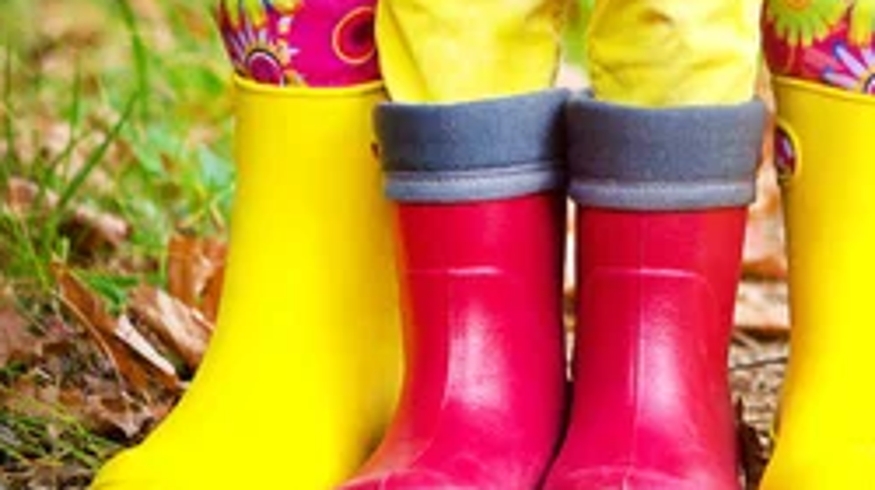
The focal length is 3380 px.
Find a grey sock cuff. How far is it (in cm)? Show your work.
Pixel: (474, 148)
Opposite edges: (379, 155), (565, 138)
Span in pixels = √((565 − 379)² + (155 − 138)²) = 187 px
True span ≈ 7.3 cm
Distance from the camera = focal length × true span / span in pixels = 3380 × 7.3 / 187 = 131.9 cm
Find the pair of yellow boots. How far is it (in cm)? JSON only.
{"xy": [848, 320], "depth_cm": 136.8}
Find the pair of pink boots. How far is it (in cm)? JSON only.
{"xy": [509, 341], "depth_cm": 134.4}
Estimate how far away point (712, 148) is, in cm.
133.0
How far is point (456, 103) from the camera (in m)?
1.328
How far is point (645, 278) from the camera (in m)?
1.333
